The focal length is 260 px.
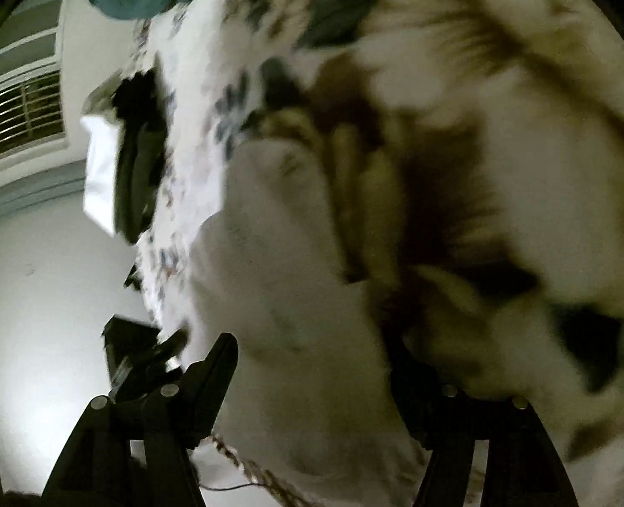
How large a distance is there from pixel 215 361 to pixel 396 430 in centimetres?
8.6

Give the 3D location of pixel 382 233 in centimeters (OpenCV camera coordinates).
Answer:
(2.6, -0.8, 9.6)

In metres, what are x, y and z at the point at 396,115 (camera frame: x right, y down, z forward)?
(0.030, -0.050, 0.081)

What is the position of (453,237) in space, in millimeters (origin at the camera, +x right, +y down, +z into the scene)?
(45, -6, 75)

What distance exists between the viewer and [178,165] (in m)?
0.30

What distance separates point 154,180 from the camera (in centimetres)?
40.5

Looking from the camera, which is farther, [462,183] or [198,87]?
[198,87]

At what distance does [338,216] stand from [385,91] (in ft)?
0.18

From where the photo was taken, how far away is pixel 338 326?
0.372ft

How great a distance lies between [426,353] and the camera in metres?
0.09

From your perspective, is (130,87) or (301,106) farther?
(130,87)

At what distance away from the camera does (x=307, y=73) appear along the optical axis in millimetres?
108

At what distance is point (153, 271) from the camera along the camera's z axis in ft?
2.06

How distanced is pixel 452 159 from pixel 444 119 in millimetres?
14

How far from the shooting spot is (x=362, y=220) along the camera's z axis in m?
0.10

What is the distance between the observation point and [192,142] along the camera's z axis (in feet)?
0.82

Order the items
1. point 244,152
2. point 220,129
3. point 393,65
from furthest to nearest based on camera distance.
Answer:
point 220,129 > point 244,152 > point 393,65

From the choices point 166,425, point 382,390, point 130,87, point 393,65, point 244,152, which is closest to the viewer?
point 166,425

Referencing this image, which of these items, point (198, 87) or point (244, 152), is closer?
point (244, 152)

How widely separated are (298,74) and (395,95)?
0.200 feet

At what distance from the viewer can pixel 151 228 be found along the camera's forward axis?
0.55 m

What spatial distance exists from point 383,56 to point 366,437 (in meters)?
0.17

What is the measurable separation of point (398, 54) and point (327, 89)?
1.53 inches
